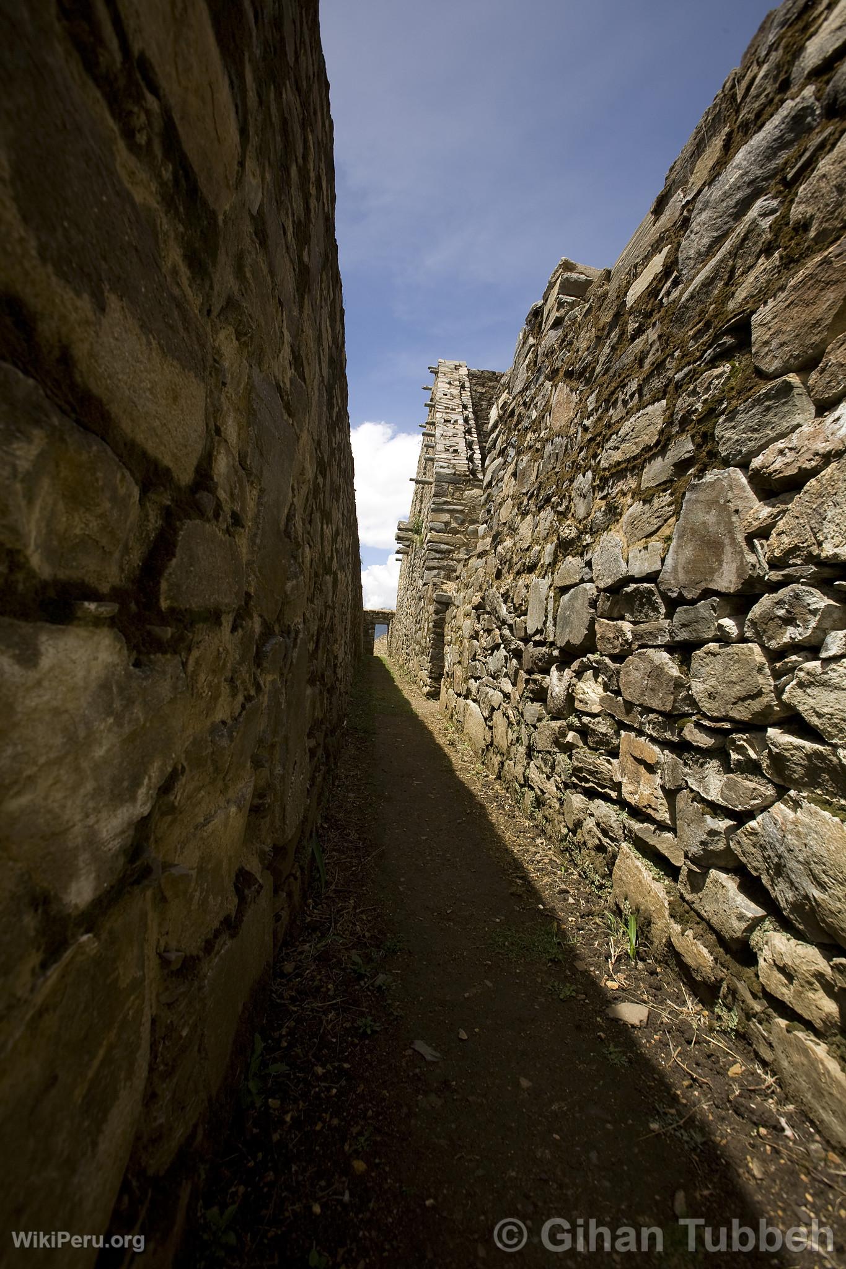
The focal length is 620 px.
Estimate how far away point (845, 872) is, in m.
1.720
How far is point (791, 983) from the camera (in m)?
1.857
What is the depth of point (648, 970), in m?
2.399
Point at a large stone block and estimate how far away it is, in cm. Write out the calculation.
Location: (745, 179)
Endpoints: (678, 271), (812, 89)
Span in pixels = sqrt((812 - 678)^2 + (271 - 89)^2) = 226 px
Actual span: about 83.3 cm
Distance = focal length * actual span / span in pixels = 620 * 83.3 / 226 = 228.5 cm
